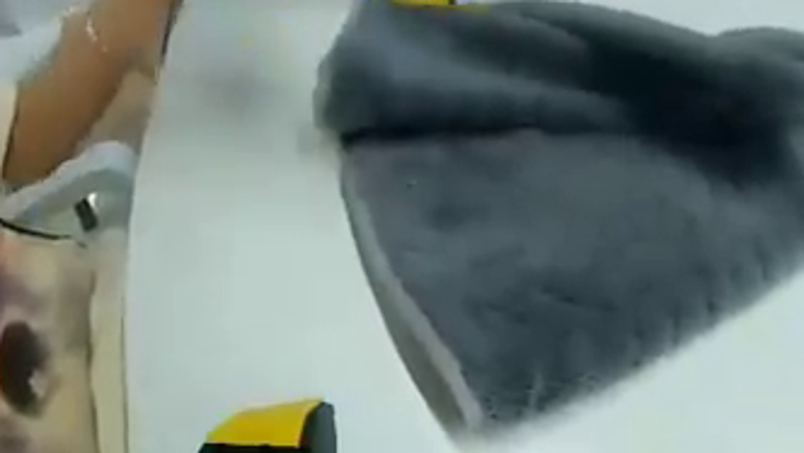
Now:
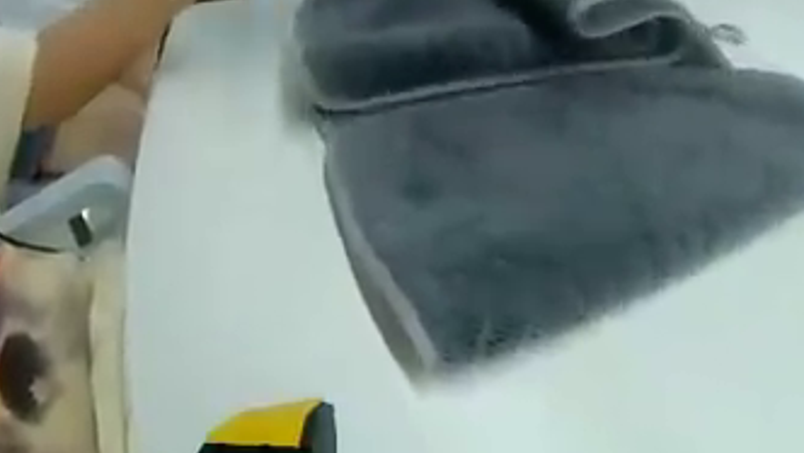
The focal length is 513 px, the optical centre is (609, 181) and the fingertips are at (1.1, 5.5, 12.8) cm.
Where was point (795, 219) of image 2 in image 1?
out of view
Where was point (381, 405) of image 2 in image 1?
[403, 434]
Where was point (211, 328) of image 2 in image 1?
[220, 341]
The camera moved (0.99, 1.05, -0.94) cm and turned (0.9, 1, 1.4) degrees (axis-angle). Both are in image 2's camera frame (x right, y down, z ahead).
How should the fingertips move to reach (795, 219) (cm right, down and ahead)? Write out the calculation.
Same point in image 1: out of view, so can't triangulate
Depth ≈ 27.4 cm
Right of the camera ≈ 10.4 cm
Down from the camera ≈ 2.1 cm
Offset = (right, down, depth) - fingertips = (10.4, 2.1, 27.4) - (1.1, 5.5, 12.8) = (9.3, -3.4, 14.6) cm
Is that point where the fingertips would close? no
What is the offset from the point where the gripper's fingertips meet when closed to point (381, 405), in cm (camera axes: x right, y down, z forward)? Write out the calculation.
Same point in image 1: (403, 434)
Lens distortion: too large to triangulate
Depth ≈ 14.2 cm
Right of the camera ≈ -7.3 cm
Down from the camera ≈ 7.2 cm
Offset = (right, down, depth) - fingertips = (-7.3, 7.2, 14.2) - (1.1, 5.5, 12.8) = (-8.4, 1.7, 1.4) cm
Is that point where the fingertips would close? no
